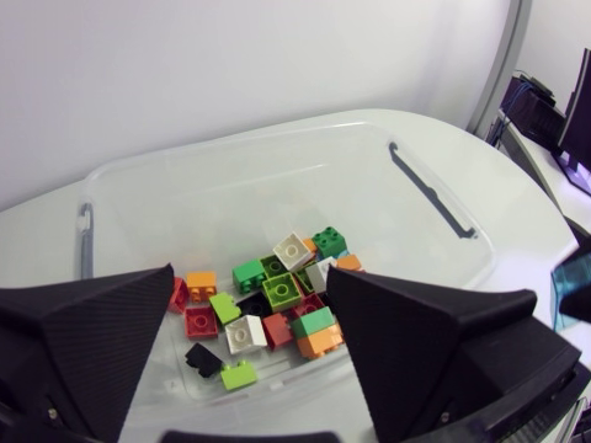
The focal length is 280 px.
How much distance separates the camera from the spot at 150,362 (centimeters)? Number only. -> 24.2
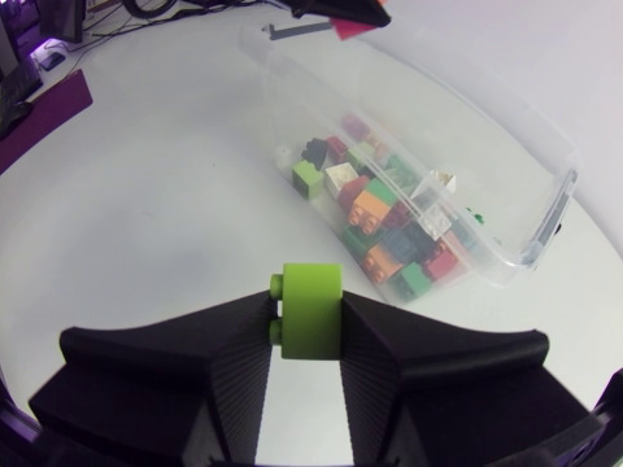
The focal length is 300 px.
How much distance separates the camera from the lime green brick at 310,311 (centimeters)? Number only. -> 9.4
